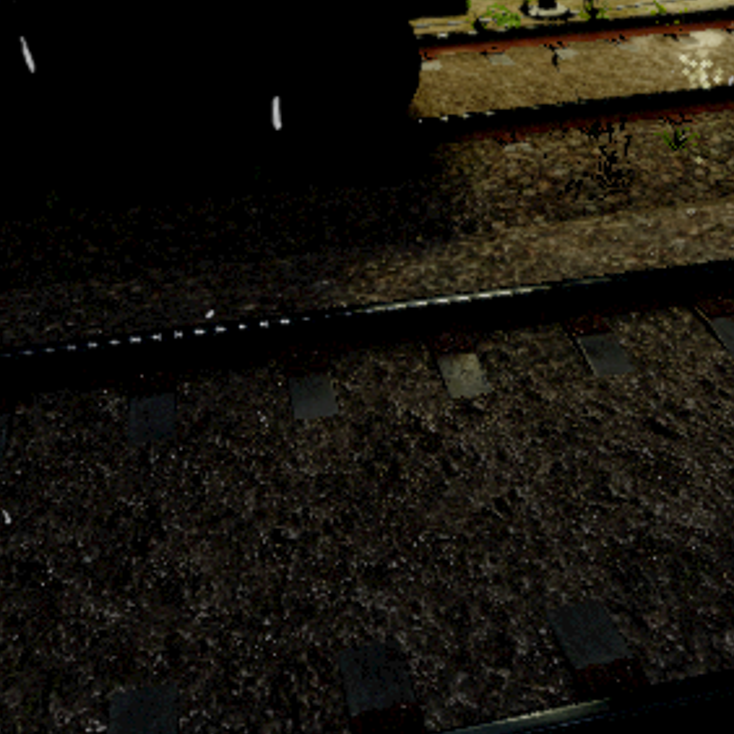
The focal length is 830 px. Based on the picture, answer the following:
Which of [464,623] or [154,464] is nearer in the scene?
[464,623]

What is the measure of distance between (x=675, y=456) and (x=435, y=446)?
1.00 metres

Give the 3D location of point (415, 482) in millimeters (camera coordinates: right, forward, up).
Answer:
(201, 3498, -450)

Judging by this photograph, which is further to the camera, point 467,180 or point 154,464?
point 467,180

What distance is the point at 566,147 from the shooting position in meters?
6.07

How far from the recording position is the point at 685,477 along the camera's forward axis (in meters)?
3.50

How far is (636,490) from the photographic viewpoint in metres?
3.45

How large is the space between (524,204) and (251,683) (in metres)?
3.72

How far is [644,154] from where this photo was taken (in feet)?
19.8

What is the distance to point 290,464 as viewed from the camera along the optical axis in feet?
11.8

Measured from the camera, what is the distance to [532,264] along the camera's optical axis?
485 centimetres

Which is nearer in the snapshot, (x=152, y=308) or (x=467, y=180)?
(x=152, y=308)

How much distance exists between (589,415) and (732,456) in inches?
23.7

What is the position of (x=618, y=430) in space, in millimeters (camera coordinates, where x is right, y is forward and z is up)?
(1104, 3721, -259)

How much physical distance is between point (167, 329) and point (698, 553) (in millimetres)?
2443

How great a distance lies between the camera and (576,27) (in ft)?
26.4

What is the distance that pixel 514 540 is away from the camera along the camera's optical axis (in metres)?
3.27

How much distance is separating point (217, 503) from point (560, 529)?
4.40 ft

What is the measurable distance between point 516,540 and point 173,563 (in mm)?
1278

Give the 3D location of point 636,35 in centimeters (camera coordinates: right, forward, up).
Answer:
(282, 823, 345)

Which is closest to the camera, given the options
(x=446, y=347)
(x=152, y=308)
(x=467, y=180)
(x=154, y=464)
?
(x=154, y=464)

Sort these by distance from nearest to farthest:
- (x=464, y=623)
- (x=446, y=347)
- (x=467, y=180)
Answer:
(x=464, y=623) → (x=446, y=347) → (x=467, y=180)

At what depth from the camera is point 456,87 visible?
7150 mm
